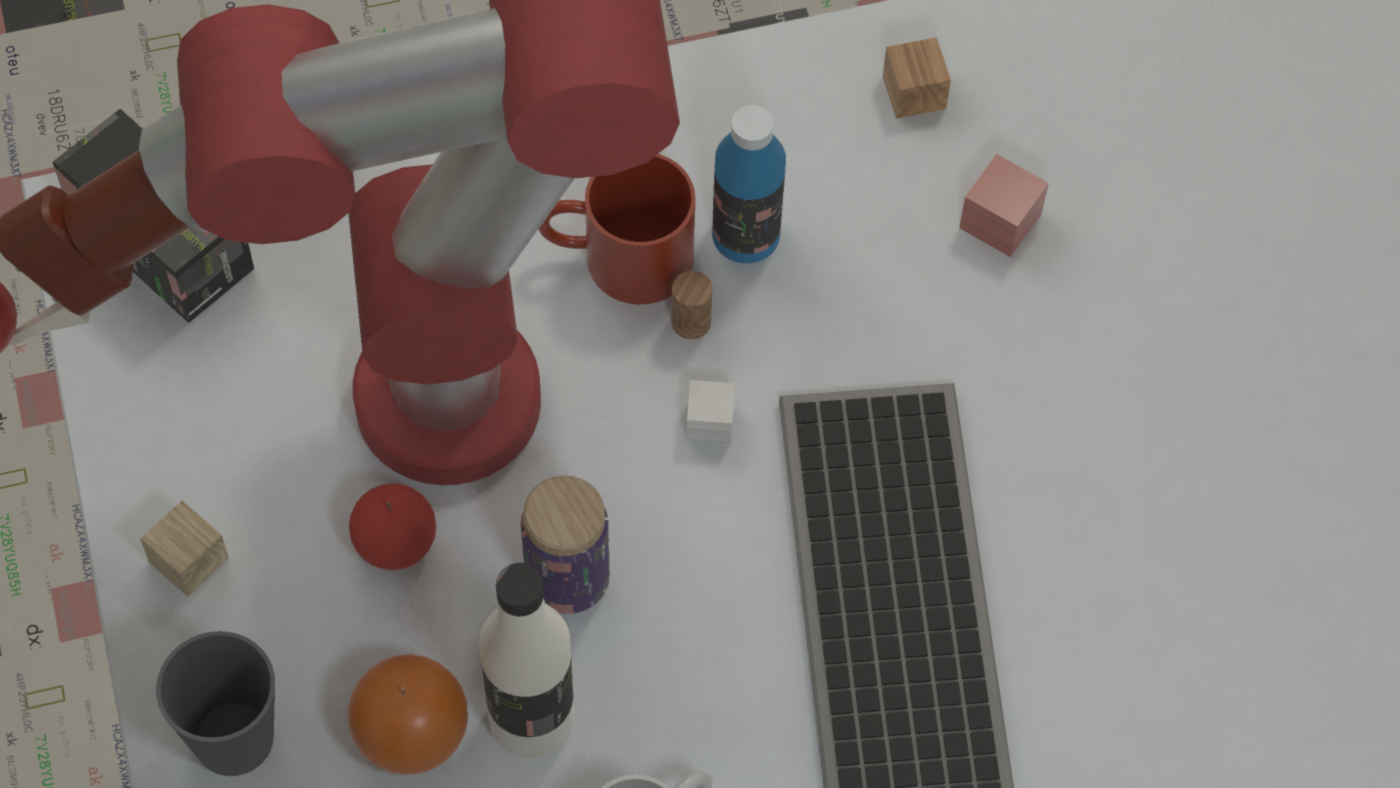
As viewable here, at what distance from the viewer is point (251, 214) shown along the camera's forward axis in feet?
6.117

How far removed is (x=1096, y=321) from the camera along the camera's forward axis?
87.83 inches

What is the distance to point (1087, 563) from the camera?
2139 millimetres

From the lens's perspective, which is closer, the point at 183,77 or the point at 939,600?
the point at 183,77

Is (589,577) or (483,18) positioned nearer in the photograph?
(483,18)

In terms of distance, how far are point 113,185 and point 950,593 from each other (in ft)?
2.145

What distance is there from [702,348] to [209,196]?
0.493m

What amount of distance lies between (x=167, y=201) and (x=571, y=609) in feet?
1.423

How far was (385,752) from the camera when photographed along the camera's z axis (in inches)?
78.89

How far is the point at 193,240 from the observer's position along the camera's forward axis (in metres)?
2.163

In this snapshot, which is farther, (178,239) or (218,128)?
(178,239)

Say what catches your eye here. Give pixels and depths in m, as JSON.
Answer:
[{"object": "jar", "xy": [567, 542], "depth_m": 2.015}, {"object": "cube", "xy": [1003, 205], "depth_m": 2.223}]

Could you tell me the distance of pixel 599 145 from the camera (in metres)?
1.797

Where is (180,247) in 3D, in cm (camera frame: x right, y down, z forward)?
(-37.9, -10.7, 216.0)

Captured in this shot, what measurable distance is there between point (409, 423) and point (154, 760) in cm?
30.0

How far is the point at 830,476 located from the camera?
84.58 inches

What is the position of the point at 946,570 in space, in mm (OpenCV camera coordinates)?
(176, 126, 2119)

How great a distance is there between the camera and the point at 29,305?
10.174 feet
